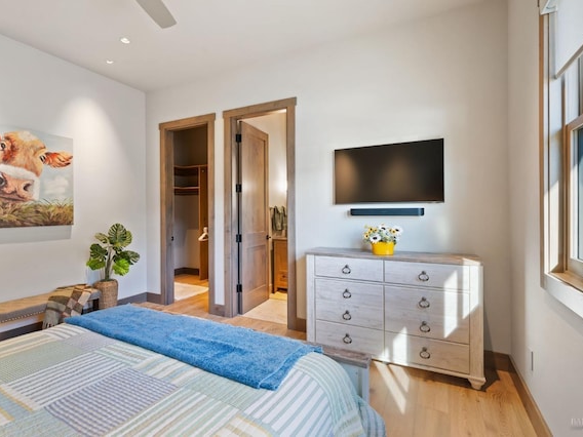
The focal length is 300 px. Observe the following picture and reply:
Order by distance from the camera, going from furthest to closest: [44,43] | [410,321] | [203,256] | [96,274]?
[203,256] > [96,274] > [44,43] > [410,321]

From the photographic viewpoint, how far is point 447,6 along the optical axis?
2548 millimetres

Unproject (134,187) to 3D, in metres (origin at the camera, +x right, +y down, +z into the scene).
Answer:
(-2.18, -0.43, 4.03)

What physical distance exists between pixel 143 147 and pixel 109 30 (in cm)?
167

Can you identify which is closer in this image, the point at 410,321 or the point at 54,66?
the point at 410,321

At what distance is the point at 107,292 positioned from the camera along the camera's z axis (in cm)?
333

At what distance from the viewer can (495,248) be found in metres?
2.48

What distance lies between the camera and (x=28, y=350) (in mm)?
1313

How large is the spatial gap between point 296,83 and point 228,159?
1159mm

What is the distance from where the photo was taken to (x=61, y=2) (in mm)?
2310

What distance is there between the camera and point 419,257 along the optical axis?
2.32 metres

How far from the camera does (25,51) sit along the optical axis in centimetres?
290

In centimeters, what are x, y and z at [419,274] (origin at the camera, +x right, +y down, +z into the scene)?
(97, 43, 231)

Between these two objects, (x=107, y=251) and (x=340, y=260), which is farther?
(x=107, y=251)

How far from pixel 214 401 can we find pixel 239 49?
322cm

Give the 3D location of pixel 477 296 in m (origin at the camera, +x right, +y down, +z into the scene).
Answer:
(1.31, 0.56, 2.17)

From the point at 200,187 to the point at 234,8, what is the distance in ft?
10.5

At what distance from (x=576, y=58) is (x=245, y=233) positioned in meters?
3.13

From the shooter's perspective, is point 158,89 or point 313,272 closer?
point 313,272

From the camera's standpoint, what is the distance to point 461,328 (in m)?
2.21

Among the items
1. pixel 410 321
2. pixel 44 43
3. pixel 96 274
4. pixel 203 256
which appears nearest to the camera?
pixel 410 321

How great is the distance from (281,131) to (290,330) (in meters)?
3.43

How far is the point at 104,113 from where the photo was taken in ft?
12.0
